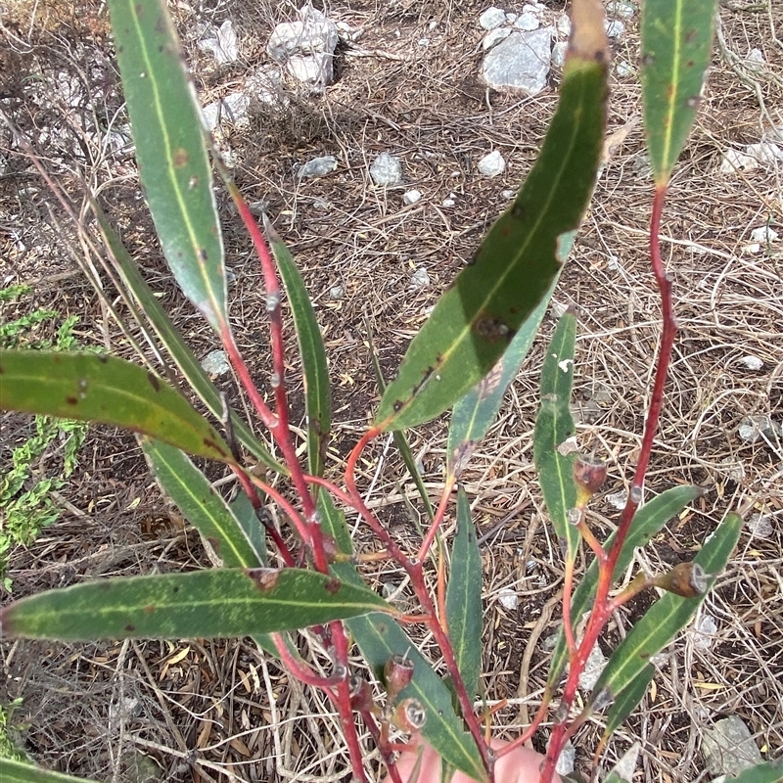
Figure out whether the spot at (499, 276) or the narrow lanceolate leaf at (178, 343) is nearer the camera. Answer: the spot at (499, 276)
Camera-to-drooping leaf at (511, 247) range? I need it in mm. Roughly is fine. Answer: approximately 211 mm
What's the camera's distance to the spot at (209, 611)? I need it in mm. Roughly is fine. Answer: approximately 222 mm
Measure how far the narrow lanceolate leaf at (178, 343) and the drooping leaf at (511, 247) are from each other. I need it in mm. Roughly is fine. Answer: approximately 95 mm
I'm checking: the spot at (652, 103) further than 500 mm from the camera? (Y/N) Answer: N
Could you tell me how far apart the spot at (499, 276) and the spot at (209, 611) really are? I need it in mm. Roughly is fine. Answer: approximately 97 mm
